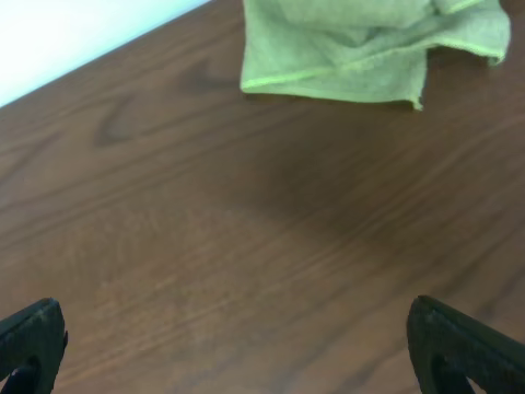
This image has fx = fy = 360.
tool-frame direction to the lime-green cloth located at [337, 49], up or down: up
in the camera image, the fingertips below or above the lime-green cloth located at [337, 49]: below
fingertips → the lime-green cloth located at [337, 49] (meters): 0.231
